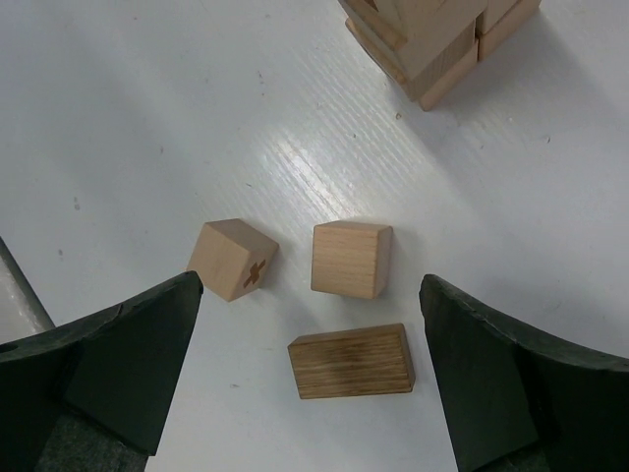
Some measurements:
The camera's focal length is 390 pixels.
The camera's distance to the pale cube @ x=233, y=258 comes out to 188 mm.
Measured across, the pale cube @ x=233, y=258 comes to 42 mm.
